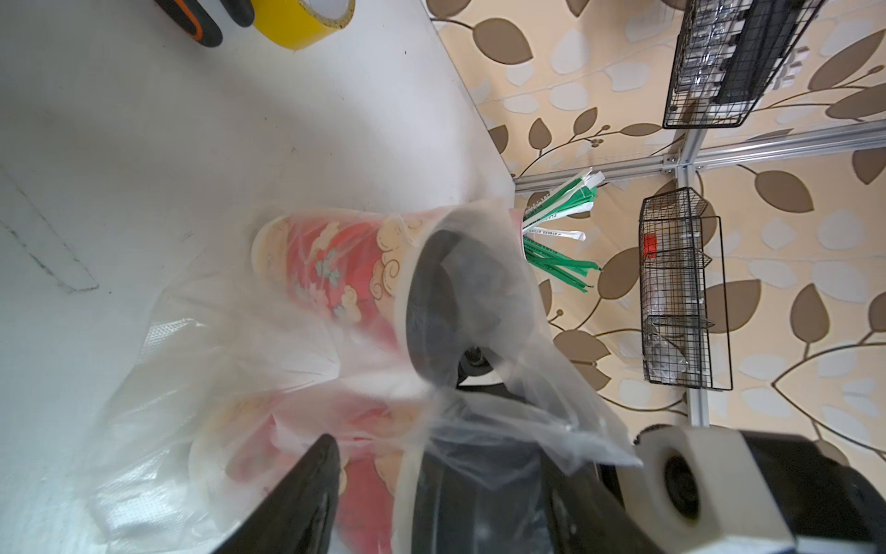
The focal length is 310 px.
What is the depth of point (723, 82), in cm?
36.3
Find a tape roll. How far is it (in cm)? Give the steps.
Location: (293, 21)
Edge pixels: (254, 24), (346, 24)
Size in the image = 346 - 254 = 92 px
Physical size ≈ 6.8 cm
Depth = focal length × physical size / size in the image = 310 × 6.8 / 92 = 22.9 cm
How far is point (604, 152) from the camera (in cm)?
77.4
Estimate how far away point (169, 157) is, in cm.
18.8
